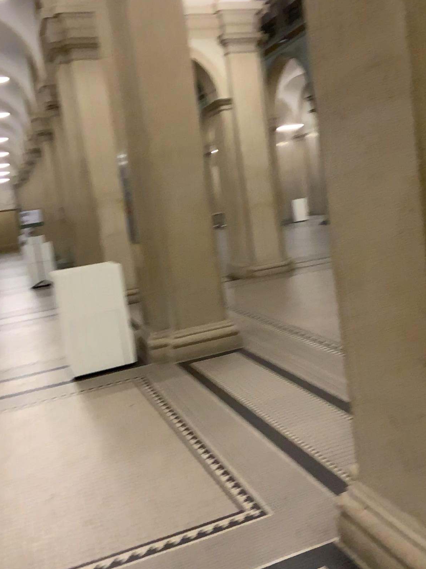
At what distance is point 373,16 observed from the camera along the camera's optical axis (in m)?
1.75

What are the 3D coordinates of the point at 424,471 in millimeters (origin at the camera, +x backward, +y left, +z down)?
(-1935, -710, 626)

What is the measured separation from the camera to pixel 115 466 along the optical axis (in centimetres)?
348

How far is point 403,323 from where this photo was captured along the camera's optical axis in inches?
74.5

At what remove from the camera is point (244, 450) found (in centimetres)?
344

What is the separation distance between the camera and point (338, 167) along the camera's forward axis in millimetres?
2077

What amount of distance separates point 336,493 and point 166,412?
1.67m

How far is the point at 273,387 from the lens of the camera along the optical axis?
14.5ft

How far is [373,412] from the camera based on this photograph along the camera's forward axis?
84.7 inches

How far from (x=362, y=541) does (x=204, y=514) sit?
33.1 inches

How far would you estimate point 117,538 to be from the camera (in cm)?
273

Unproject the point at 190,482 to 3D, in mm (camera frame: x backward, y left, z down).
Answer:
(-3151, 121, 1068)

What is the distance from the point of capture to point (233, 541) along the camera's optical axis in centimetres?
257

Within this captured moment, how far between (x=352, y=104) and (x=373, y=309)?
2.34 ft

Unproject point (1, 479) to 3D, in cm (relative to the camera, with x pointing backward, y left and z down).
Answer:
(-351, 126, 116)
